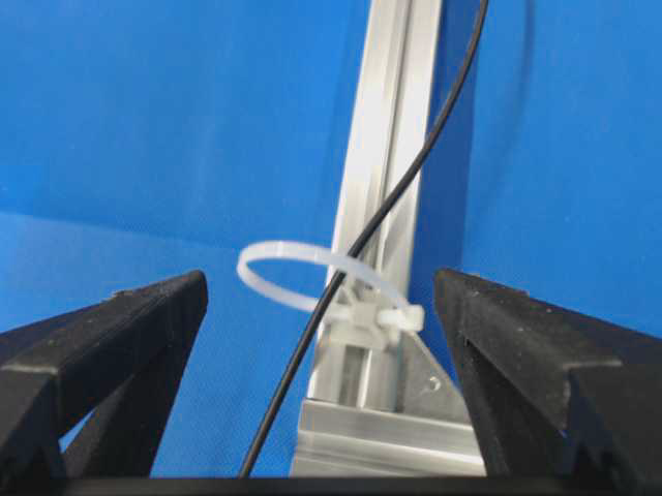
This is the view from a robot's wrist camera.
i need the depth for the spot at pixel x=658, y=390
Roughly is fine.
Roughly 8 centimeters from the viewpoint.
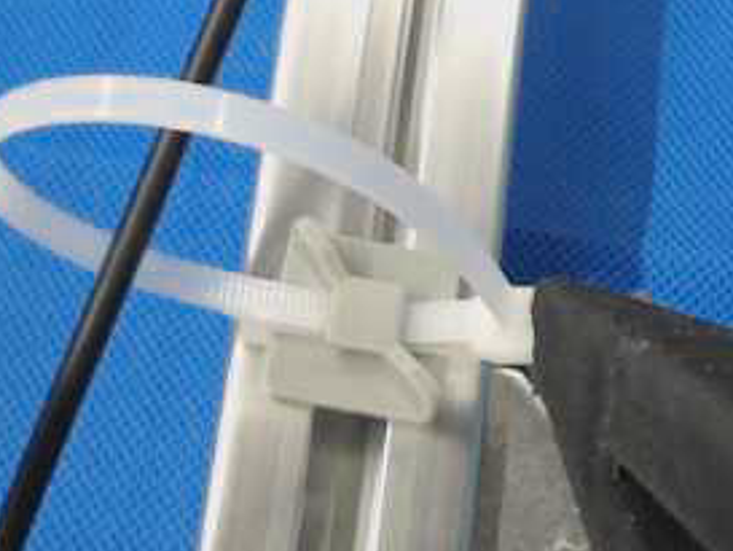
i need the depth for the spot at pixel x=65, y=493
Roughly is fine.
Roughly 22 centimeters from the viewpoint.
